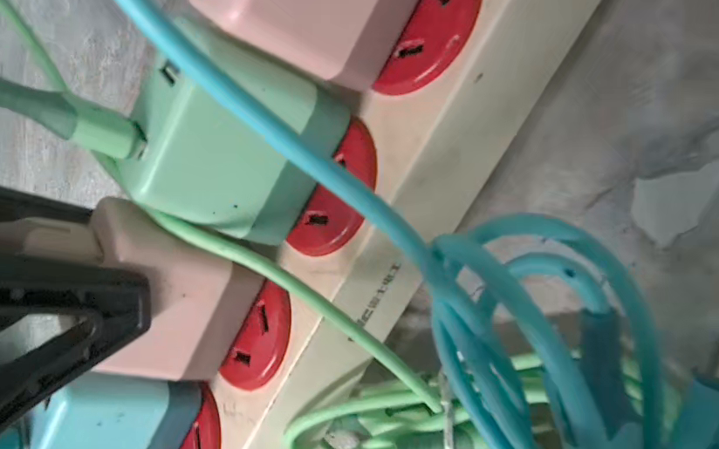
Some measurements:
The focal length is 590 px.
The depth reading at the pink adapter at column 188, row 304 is 15.8 centimetres.
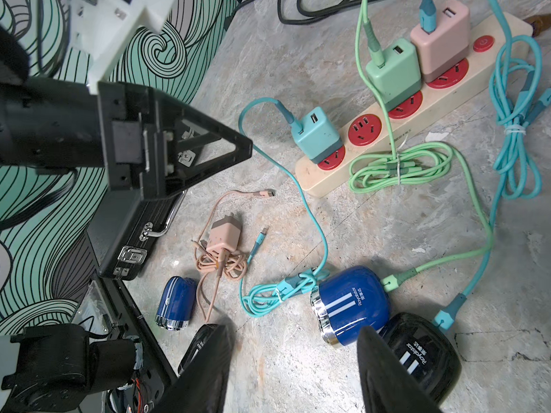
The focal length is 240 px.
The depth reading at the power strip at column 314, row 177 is 27.8 centimetres.
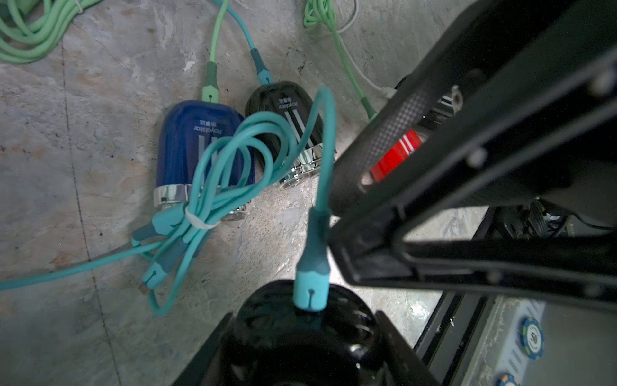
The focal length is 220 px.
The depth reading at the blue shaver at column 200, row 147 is 13.1 centimetres.
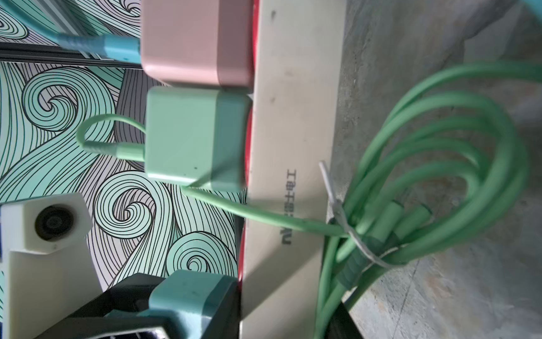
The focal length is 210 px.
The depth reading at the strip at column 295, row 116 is 7.0 centimetres.
